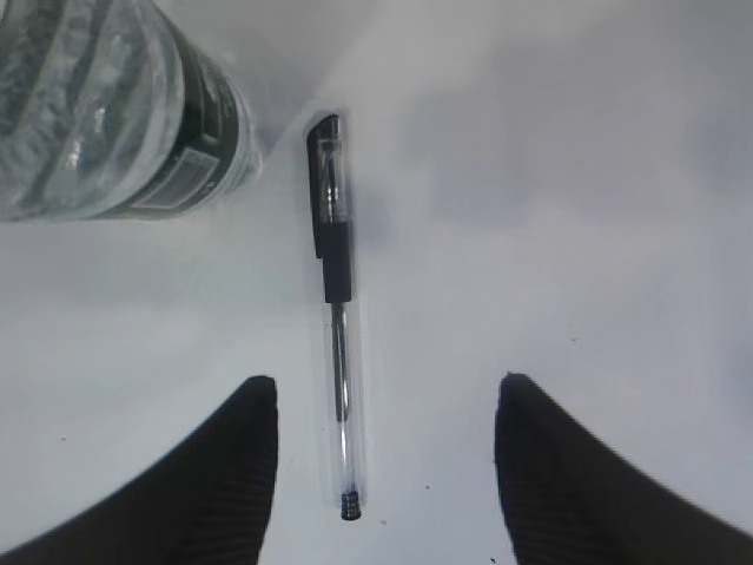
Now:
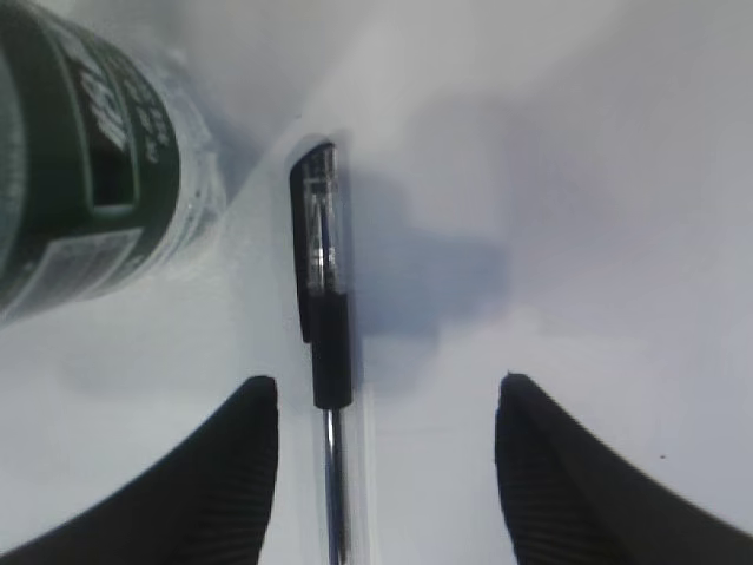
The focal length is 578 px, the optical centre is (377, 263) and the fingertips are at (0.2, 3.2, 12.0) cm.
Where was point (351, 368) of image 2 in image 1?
[351, 274]
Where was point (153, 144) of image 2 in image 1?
[226, 105]
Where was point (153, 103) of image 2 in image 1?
[223, 82]
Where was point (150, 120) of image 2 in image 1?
[223, 90]
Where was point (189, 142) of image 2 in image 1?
[241, 110]
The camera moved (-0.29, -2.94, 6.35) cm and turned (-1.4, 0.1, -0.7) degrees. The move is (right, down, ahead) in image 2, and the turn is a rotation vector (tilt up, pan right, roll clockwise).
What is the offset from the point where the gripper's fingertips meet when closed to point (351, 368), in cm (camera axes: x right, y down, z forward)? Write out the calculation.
Match in image 1: (351, 274)
Lens distortion: small
Corrected for the turn = (351, 274) rotated by (1.4, -0.1, 0.7) degrees = (350, 260)
Parallax in y = 260 - 368 = -108 px
Pixels from centre = 260 - 263 = -3 px
Depth = (focal length * move down - pixels from centre * move ahead) / parallax = (578 * (-2.94) - (-3) * 6.35) / (-108) = (-1699.32 - (-19.05)) / (-108) = -1680.27 / (-108) = 15.6 cm
Right of the camera = (x - centre x) * depth / focal length = (351 - 377) * 15.6 / 578 = -0.7 cm
Down from the camera = (y - centre y) * depth / focal length = (368 - 263) * 15.6 / 578 = 2.8 cm
From the fingertips = (right, down, depth) - fingertips = (-0.7, 2.8, 15.6) - (0.2, 3.2, 12.0) = (-0.9, -0.4, 3.6) cm
Between the fingers? no
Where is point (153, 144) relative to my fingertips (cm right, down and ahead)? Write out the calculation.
Match in image 1: (226, 105)
Lens distortion: small
Corrected for the turn = (226, 105) rotated by (1.4, -0.1, 0.7) degrees = (226, 88)
Parallax in x = 226 - 153 = 73 px
Pixels from centre = 226 - 377 = -151 px
Depth = (focal length * move right - pixels from centre * move ahead) / parallax = (578 * (-0.29) - (-151) * 6.35) / 73 = (-167.62 - (-958.85)) / 73 = 791.23 / 73 = 10.8 cm
Right of the camera = (x - centre x) * depth / focal length = (153 - 377) * 10.8 / 578 = -4.2 cm
Down from the camera = (y - centre y) * depth / focal length = (144 - 263) * 10.8 / 578 = -2.2 cm
From the fingertips = (right, down, depth) - fingertips = (-4.2, -2.2, 10.8) - (0.2, 3.2, 12.0) = (-4.4, -5.4, -1.2) cm
Between the fingers? no
